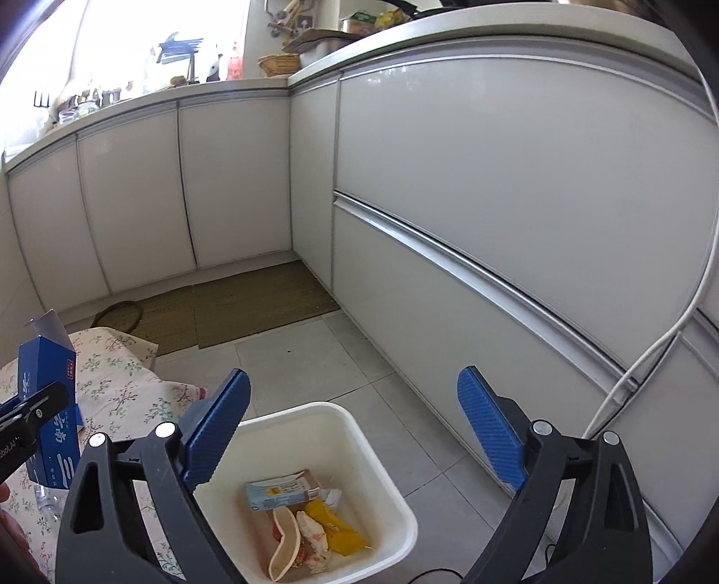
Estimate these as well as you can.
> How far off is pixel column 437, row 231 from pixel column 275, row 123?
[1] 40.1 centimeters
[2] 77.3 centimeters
2
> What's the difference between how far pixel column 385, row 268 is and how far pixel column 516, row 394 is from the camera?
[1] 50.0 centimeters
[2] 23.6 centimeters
2
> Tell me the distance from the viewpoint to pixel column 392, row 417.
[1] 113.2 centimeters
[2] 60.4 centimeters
2
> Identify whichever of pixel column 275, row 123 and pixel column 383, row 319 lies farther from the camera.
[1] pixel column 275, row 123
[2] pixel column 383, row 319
1
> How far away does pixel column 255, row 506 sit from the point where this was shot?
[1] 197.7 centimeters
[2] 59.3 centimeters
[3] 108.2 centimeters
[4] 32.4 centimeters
4
